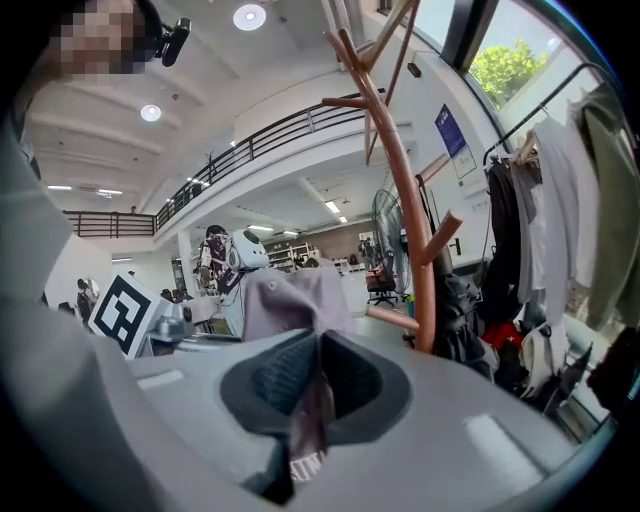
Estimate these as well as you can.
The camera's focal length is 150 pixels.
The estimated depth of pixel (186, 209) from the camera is 9.4 feet.
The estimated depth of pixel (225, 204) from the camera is 8.6 feet.
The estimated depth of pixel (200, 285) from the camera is 11.4 feet.
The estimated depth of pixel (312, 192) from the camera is 10.7 feet.
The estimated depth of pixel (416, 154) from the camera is 5.7 feet.
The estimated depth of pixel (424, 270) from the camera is 0.6 feet.
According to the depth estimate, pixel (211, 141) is 10.4 feet from the camera.
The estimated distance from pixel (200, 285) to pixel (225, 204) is 8.1 feet.
